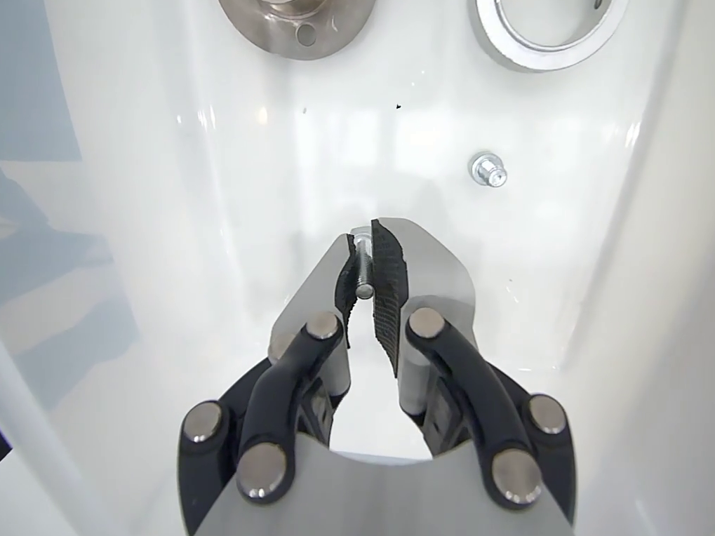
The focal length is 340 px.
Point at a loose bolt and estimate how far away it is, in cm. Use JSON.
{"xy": [488, 172], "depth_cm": 13.8}
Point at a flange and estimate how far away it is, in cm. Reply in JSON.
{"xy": [311, 24], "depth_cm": 11.4}
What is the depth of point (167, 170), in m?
0.147
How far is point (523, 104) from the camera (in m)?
0.127
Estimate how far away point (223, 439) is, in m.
0.066
